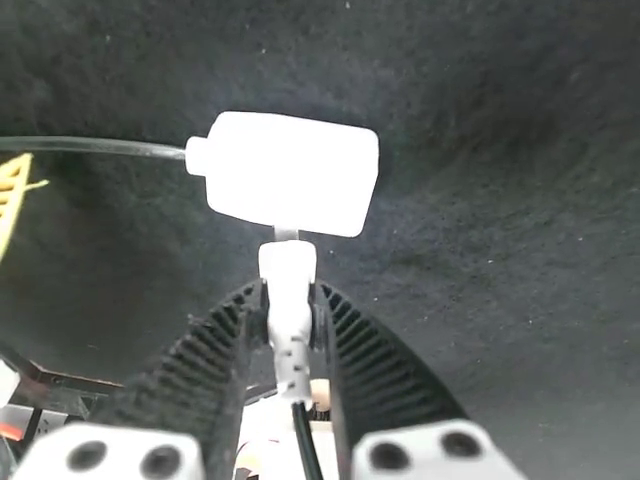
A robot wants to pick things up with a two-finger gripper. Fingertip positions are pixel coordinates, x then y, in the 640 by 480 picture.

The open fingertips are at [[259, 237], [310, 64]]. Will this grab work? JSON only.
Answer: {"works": true}

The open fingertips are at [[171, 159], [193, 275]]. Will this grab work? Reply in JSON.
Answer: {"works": false, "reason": "slips"}

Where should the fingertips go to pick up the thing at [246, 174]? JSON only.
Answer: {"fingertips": [[277, 226], [285, 87]]}

